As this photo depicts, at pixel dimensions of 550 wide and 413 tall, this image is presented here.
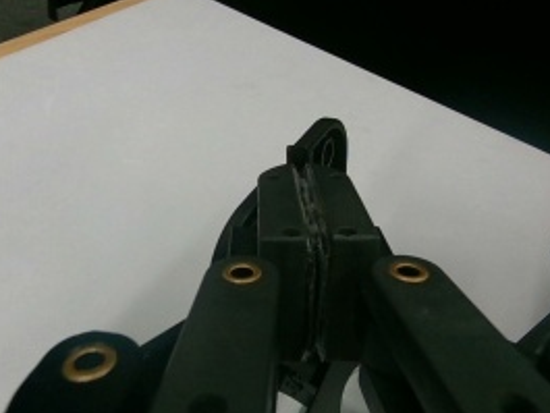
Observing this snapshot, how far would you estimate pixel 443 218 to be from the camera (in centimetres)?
35.3

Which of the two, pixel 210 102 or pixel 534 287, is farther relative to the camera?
pixel 210 102

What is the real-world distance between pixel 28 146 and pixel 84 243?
0.095 m

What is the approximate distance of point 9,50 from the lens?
0.377 m

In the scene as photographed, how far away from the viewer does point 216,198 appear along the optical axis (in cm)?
31.5

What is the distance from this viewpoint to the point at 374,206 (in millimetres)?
345

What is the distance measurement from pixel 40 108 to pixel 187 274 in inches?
7.19

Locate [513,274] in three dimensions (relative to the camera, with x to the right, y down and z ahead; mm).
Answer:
(174, 50, 329)

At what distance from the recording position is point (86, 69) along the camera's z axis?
383mm

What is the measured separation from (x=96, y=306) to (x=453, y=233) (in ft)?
0.843

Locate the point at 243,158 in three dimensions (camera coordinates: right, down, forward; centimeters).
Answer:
(-2.4, -3.7, 34.9)

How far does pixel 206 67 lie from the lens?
0.428 meters

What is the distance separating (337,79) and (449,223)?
19.7cm

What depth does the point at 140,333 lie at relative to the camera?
0.236 meters

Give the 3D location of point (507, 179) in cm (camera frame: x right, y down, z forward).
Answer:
(21.1, -2.4, 41.0)

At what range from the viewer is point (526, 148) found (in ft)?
1.494

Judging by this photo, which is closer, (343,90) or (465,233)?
(465,233)

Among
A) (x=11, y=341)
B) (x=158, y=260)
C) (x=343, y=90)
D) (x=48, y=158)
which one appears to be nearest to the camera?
(x=11, y=341)

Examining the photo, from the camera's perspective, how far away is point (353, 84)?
46.7 cm

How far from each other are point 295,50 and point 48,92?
0.256m

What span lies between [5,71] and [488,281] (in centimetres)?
40.3

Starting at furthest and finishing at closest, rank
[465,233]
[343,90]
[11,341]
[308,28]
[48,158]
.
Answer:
1. [308,28]
2. [343,90]
3. [465,233]
4. [48,158]
5. [11,341]

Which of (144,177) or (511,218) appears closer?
(144,177)
